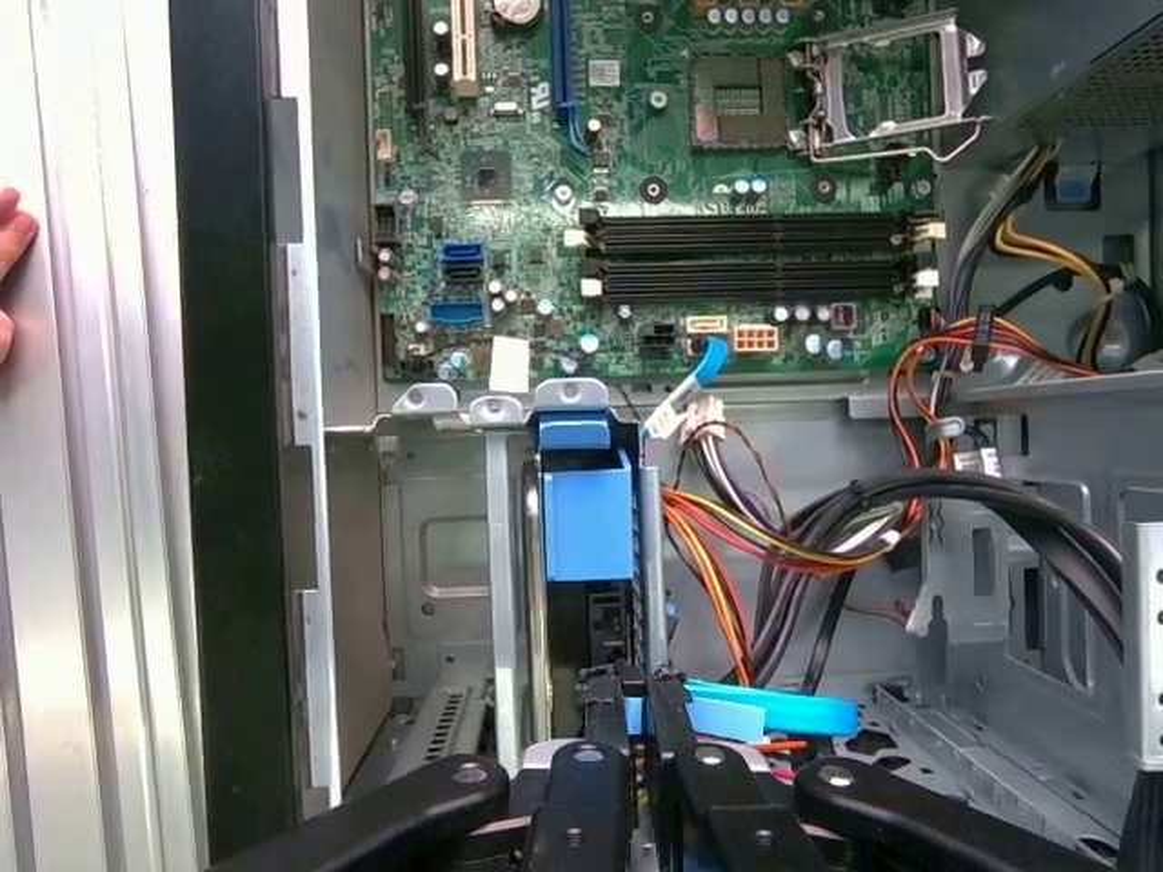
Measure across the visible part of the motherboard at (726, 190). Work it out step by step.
True size ≈ 24.7 cm
Opposite edges: (375, 190), (933, 190)
Size in pixels = 933 − 375 = 558 px
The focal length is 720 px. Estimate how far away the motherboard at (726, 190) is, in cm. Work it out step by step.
Distance from the camera = focal length × true size ÷ size in pixels = 720 × 24.7 ÷ 558 = 31.9 cm
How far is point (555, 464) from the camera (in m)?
0.173
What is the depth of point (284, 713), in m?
0.154
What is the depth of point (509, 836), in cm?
10.2
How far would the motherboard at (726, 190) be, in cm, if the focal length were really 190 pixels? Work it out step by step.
Distance from the camera = focal length × true size ÷ size in pixels = 190 × 24.7 ÷ 558 = 8.4 cm
